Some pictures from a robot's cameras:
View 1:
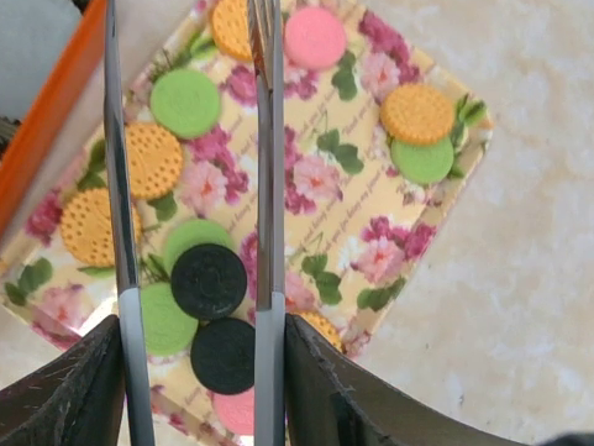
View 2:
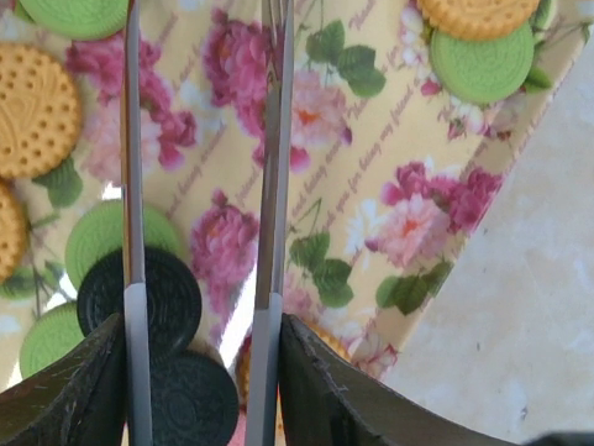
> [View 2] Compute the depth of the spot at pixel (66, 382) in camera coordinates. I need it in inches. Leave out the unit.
3.4
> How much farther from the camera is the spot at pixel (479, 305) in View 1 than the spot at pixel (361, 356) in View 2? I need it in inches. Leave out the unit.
6.1
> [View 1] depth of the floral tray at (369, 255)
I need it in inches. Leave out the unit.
14.5
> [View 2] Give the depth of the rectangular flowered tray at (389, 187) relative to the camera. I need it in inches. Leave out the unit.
9.3
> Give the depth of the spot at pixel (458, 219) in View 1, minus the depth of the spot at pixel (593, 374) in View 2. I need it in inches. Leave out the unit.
4.6
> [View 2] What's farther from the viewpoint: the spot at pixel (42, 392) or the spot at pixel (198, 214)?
spot at pixel (198, 214)
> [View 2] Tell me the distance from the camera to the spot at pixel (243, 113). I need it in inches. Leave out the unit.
8.5
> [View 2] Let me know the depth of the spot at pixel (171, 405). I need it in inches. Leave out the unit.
7.9
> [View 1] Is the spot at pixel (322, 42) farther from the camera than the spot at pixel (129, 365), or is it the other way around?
spot at pixel (322, 42)
